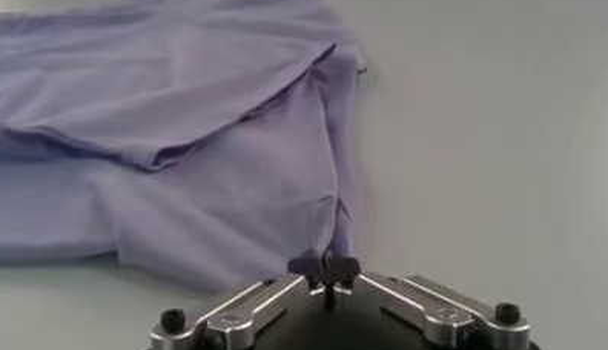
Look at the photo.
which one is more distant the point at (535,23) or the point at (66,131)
point at (535,23)
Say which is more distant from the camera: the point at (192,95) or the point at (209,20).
point at (209,20)
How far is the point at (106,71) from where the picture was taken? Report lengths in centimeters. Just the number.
39.5
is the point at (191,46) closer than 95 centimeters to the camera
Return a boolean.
true
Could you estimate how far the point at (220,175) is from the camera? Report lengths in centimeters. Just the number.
28.0
